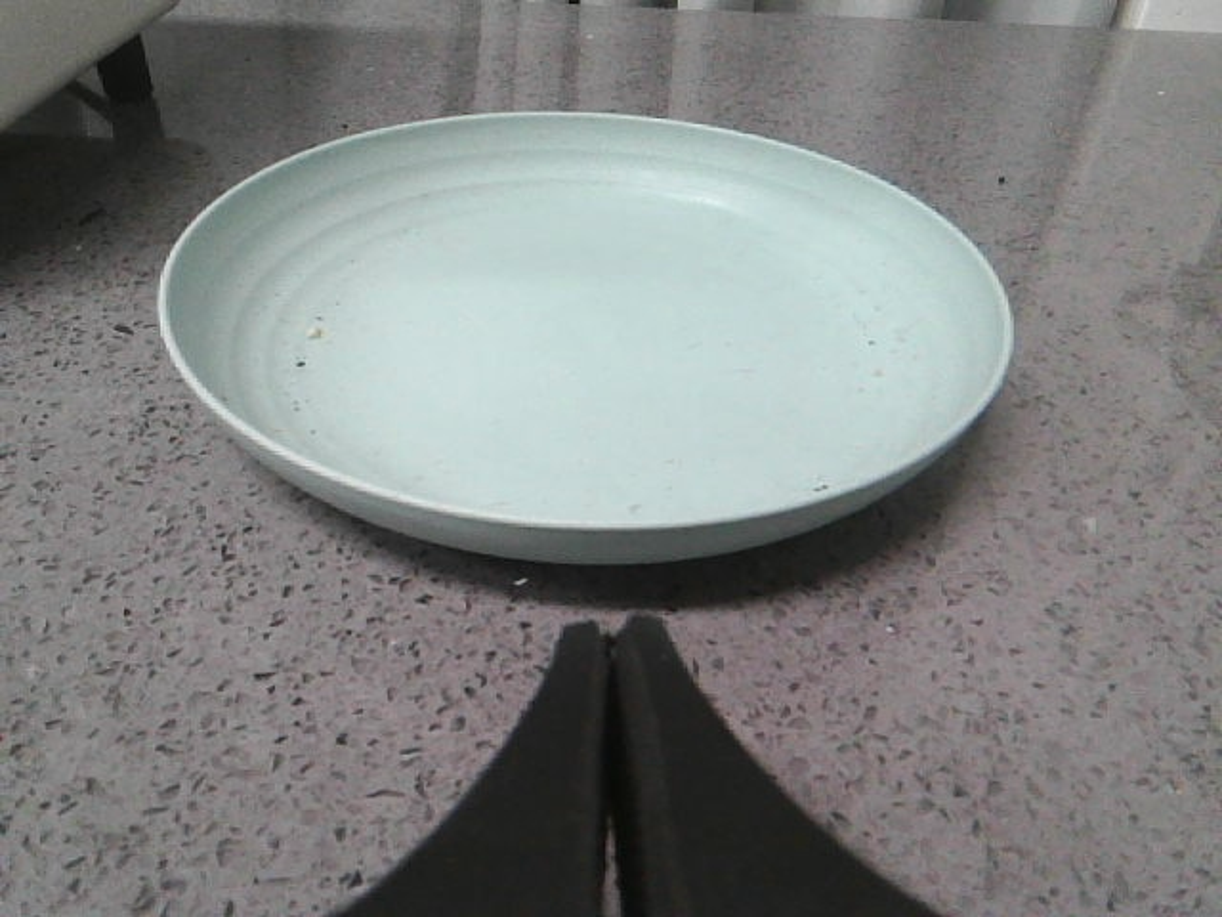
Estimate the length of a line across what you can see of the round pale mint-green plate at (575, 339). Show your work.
Actual size ≈ 18.2 cm
Edge pixels: (161, 322), (1008, 354)
Size in pixels = √((1008 - 161)² + (354 - 322)²) = 848 px
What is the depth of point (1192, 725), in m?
0.16
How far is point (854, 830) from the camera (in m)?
0.14
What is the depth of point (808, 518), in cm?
16.9
